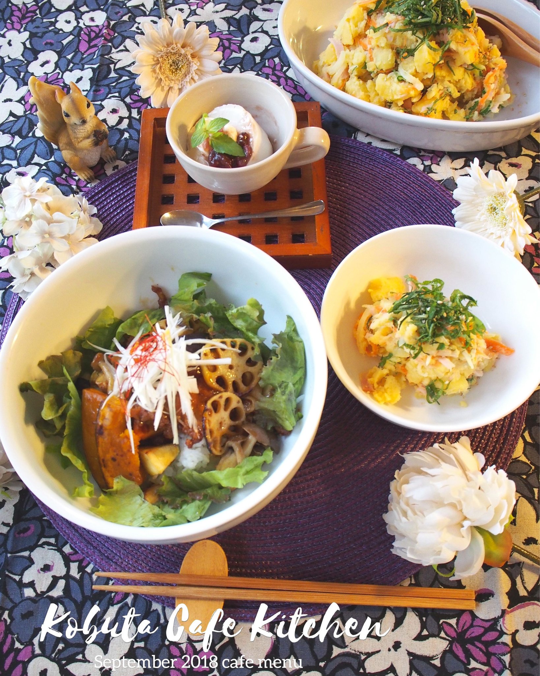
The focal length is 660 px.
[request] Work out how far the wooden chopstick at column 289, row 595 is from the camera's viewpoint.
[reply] 37.9 cm
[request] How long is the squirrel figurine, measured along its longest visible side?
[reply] 8.5 cm
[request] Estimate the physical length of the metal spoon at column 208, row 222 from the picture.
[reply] 11.2 cm
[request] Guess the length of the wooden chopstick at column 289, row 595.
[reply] 22.2 cm
